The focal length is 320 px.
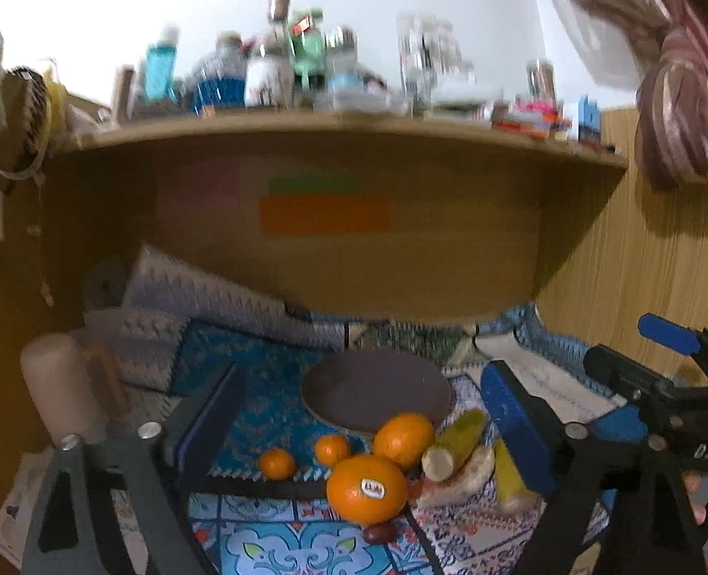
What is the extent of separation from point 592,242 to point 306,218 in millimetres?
465

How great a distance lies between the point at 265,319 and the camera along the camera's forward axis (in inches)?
16.45

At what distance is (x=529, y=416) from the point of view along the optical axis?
0.077 m

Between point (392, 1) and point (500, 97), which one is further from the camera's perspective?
point (392, 1)

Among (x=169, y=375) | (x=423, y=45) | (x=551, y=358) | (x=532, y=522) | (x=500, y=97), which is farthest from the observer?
(x=551, y=358)

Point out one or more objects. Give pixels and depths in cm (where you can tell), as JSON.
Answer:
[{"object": "patterned cloth", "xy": [280, 556]}, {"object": "bare dark plate", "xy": [379, 389], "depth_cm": 42.1}, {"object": "dark grape", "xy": [380, 532], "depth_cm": 19.3}]

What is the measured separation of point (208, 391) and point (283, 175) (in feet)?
1.396

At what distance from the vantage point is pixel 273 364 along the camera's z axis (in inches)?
16.91

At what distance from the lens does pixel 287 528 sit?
20.2 cm

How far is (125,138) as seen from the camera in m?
0.222

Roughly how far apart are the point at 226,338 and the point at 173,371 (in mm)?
85

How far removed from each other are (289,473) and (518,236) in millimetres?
542

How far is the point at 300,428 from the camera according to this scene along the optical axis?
34.7 centimetres

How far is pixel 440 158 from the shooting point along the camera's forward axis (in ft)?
1.589

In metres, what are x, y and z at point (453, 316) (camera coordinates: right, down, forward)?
(0.183, 0.054, 0.574)

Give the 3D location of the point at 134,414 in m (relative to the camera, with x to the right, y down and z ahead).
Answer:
(-0.278, 0.163, 0.315)

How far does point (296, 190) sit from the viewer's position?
46.8 centimetres

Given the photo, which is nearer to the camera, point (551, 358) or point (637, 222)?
point (637, 222)
